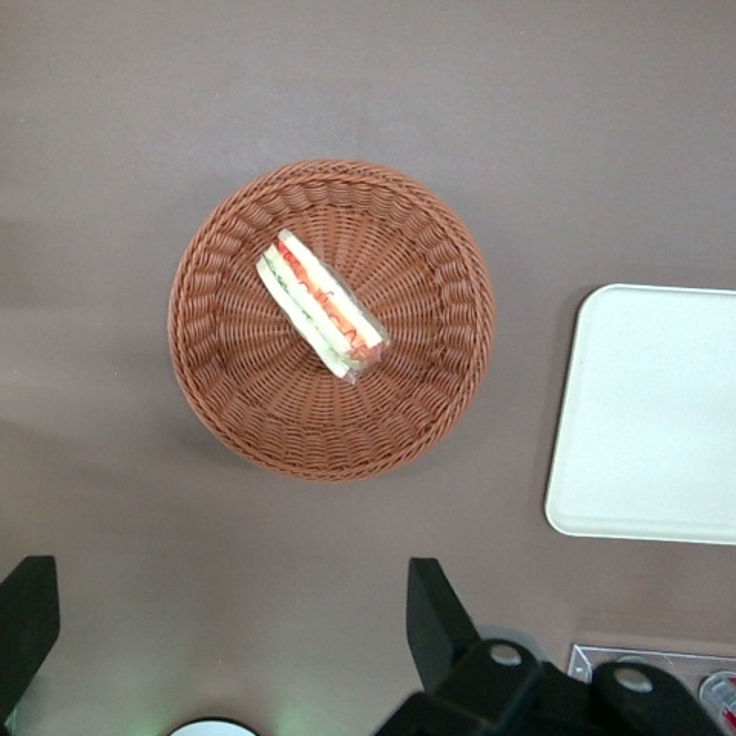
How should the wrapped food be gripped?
Gently, without squashing it
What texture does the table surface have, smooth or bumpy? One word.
Smooth
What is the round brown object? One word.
Basket
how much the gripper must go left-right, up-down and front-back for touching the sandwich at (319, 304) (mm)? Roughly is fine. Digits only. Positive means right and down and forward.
45, -56, 341
